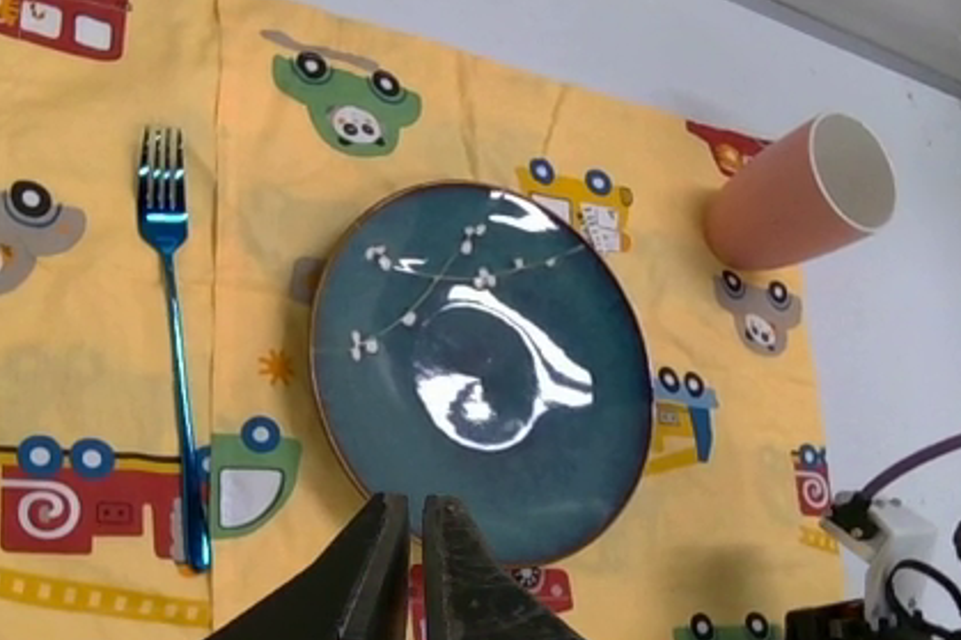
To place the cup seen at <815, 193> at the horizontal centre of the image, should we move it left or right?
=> Left.
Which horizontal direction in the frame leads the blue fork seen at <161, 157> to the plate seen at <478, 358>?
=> Right.
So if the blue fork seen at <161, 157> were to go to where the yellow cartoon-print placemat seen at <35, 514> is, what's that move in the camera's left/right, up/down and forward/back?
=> Left: 3.5 cm; down: 16.9 cm; back: 6.0 cm.
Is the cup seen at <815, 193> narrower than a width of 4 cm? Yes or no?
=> No.
